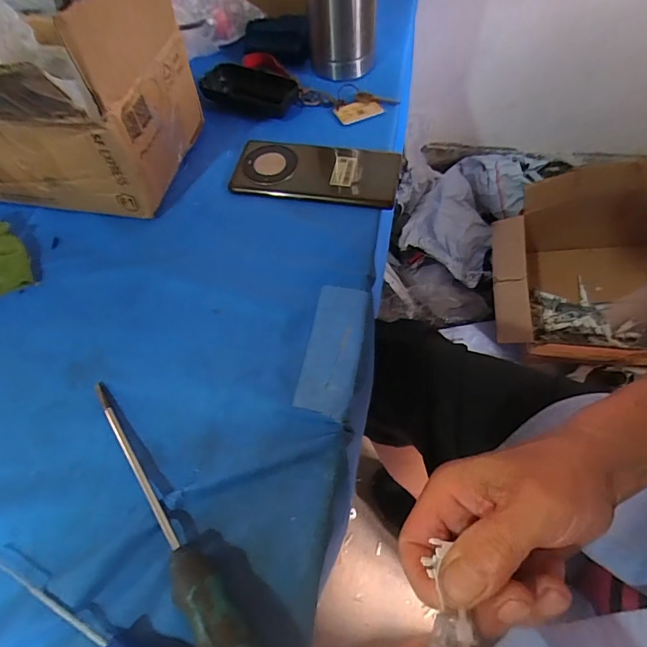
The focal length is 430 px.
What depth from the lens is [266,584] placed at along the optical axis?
260 mm

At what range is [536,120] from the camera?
88.5 centimetres

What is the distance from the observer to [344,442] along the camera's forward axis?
12.09 inches

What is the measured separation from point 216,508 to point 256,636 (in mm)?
78

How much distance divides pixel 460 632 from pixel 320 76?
1.765 feet

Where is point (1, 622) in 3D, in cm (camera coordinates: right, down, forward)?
(-19.2, 17.9, 25.8)

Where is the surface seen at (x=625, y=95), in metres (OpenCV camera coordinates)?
(0.556, -0.420, 0.795)

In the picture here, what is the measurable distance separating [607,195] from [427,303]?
0.40 m

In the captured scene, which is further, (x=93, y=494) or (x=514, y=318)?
(x=514, y=318)

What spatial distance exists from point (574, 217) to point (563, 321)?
0.22 meters

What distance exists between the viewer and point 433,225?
37.11 inches

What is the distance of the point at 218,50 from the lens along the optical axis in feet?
1.65

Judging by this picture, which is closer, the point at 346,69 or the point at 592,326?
the point at 346,69

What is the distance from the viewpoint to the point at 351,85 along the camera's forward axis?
0.50m

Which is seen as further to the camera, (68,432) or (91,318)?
(91,318)

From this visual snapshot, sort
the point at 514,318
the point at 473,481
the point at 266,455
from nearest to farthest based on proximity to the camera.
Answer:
the point at 473,481
the point at 266,455
the point at 514,318

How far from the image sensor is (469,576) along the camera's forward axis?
0.672 feet

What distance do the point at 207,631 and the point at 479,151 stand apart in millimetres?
946

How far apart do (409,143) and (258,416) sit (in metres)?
0.78

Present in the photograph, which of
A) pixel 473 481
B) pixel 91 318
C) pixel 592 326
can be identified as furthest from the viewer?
pixel 592 326

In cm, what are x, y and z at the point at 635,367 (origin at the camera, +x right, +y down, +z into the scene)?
(64.6, 9.1, 89.4)

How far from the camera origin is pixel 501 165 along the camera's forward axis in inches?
35.41

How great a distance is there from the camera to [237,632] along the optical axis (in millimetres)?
231
